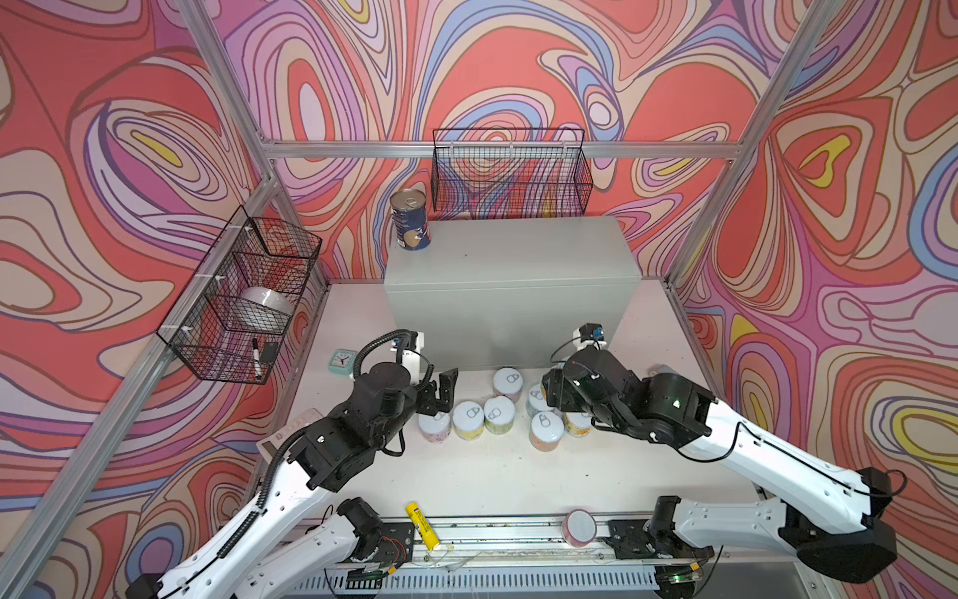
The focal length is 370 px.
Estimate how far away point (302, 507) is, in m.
0.440
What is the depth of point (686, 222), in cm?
112.3
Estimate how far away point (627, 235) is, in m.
1.159
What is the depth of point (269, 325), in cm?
75.1
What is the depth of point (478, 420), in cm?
86.9
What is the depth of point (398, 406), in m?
0.506
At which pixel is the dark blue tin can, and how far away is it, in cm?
(408, 205), 73.4 cm
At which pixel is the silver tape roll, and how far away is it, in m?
(264, 308), 0.713 m
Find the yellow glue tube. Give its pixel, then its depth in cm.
(431, 540), 73.9 cm
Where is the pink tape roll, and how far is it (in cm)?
(579, 526), 72.8 cm
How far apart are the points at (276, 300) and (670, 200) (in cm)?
106.5
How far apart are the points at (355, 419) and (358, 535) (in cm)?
27.0
